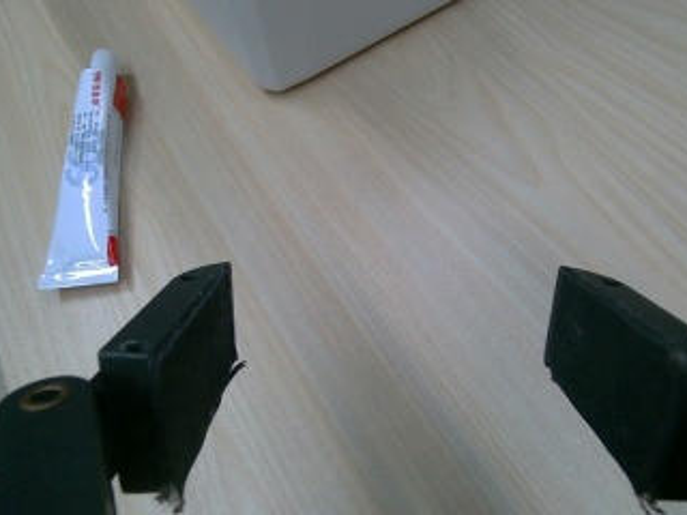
**Question:** please estimate depth for pixel (x=28, y=78)
In centimeters, please. Answer in JSON.
**Answer:** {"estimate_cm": 27.0}

**Question:** please estimate depth for pixel (x=537, y=365)
In centimeters, please. Answer in JSON.
**Answer:** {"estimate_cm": 17.6}

**Question:** please estimate depth for pixel (x=673, y=490)
In centimeters, please. Answer in JSON.
**Answer:** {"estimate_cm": 7.0}

**Question:** please estimate depth for the tube at (x=89, y=170)
In centimeters, please. Answer in JSON.
**Answer:** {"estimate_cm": 21.6}

**Question:** please estimate depth for pixel (x=153, y=136)
In centimeters, please. Answer in JSON.
**Answer:** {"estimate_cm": 24.2}

**Question:** please estimate depth for pixel (x=344, y=101)
In centimeters, please. Answer in JSON.
**Answer:** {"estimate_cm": 24.1}

